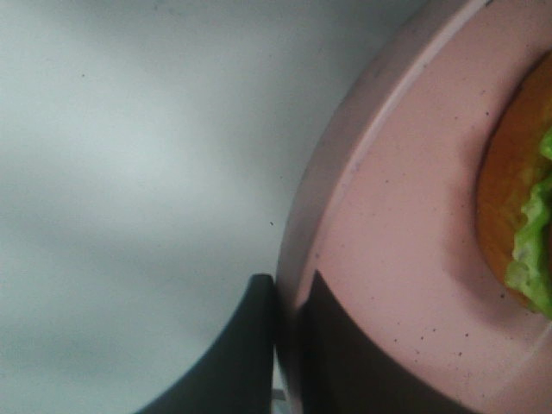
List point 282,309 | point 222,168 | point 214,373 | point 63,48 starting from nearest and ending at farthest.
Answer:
point 214,373, point 282,309, point 63,48, point 222,168

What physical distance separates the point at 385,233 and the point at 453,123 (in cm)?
3.9

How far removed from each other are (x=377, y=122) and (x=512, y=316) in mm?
120

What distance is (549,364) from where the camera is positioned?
16.6 cm

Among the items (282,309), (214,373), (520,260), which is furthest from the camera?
(520,260)

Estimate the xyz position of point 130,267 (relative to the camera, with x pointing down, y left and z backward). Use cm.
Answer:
(3.9, 7.6, -22.5)

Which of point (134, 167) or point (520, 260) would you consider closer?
point (520, 260)

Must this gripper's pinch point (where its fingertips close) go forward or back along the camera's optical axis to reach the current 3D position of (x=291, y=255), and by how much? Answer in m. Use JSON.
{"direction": "back", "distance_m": 0.021}

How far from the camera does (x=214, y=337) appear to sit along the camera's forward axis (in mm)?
264

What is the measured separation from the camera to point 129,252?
222mm

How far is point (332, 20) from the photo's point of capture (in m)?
0.242

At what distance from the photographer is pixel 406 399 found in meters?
0.064

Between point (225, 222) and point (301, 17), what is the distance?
119 mm

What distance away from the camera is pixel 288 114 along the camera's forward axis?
0.800 ft

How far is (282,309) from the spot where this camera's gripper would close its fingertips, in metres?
0.025

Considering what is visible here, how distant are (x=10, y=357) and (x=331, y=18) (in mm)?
238

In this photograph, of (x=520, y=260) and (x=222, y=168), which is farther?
(x=222, y=168)

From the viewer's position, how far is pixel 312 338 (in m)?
0.084

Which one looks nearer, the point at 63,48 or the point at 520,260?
the point at 520,260

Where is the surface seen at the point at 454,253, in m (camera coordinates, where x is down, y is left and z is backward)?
(0.021, -0.061, -0.149)

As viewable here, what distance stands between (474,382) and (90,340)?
0.180 meters

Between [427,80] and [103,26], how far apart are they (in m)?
0.143

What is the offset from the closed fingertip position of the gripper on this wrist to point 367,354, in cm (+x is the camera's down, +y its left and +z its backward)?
(-0.2, -1.6, 4.2)

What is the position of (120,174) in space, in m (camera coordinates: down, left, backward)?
(-0.008, 0.075, -0.209)

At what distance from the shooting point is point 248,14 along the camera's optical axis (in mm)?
219

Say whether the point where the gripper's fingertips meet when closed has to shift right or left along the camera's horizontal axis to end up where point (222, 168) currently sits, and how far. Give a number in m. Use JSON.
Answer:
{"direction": "left", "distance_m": 0.029}

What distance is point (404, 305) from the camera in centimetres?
14.5
